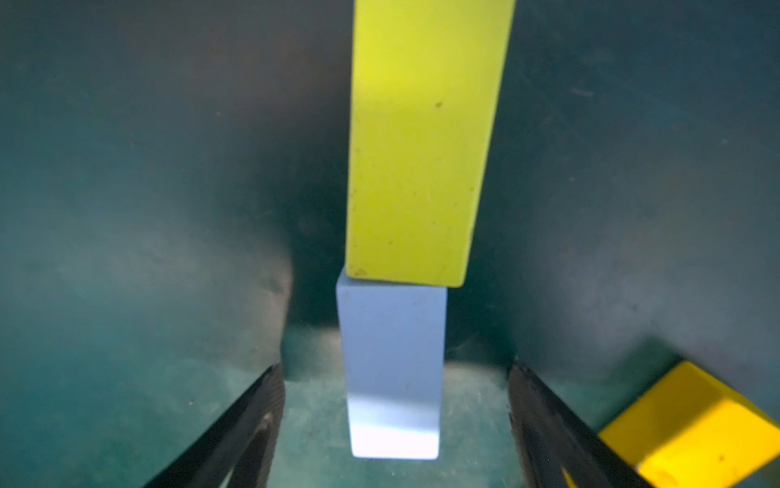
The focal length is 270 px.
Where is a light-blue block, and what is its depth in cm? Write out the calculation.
Pixel: (393, 371)
Edge pixels: (343, 363), (442, 366)
Span in pixels = sqrt((442 - 343)^2 + (366 - 363)^2) = 99 px
True span ≈ 2.8 cm
Depth = focal length * true span / span in pixels = 270 * 2.8 / 99 = 7.6 cm
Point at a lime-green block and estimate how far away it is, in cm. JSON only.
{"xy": [417, 147], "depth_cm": 5.8}
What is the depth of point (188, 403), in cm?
10.4
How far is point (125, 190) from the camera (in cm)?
7.9
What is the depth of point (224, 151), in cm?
7.4
